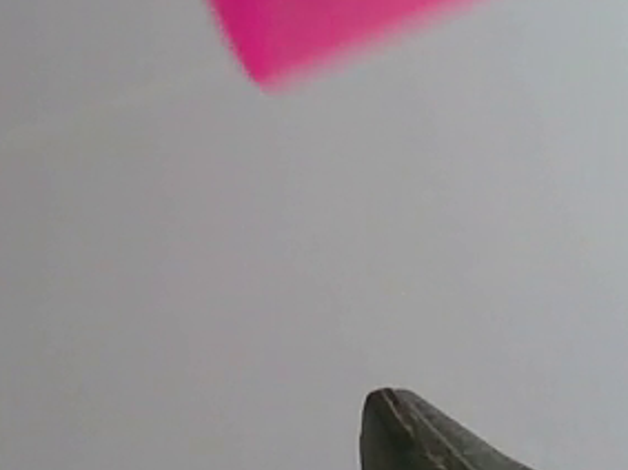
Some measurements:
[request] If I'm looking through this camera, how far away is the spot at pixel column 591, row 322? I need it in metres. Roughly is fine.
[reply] It's about 0.68 m away.
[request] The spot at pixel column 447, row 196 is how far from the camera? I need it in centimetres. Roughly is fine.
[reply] It's about 68 cm away.
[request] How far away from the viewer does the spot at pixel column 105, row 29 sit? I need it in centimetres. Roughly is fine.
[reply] 67 cm from the camera.
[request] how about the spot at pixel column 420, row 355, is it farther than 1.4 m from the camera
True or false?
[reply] False.
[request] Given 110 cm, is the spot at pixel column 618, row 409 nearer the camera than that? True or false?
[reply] True.
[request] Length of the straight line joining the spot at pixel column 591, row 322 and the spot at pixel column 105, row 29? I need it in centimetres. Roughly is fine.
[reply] Roughly 43 cm in a straight line.
